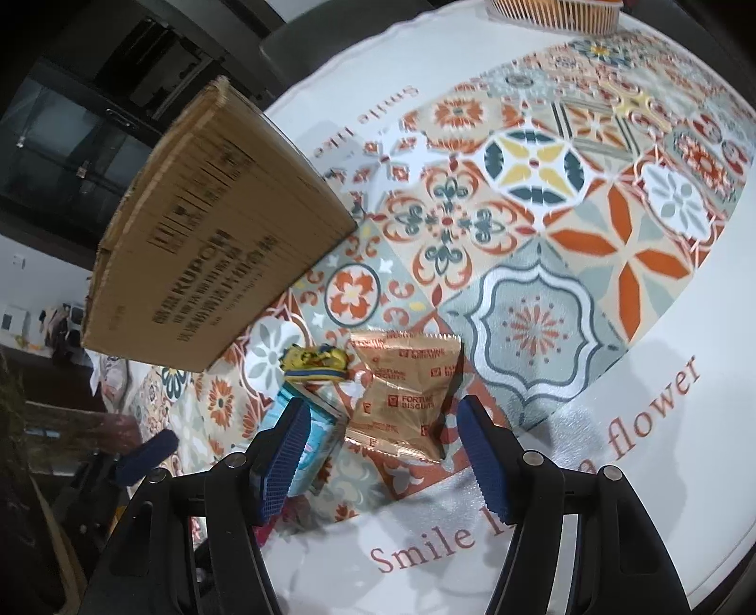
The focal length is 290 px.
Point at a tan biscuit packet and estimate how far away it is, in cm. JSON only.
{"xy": [397, 419], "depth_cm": 15.8}
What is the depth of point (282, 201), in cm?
16.9
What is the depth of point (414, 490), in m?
0.171
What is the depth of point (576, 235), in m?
0.160
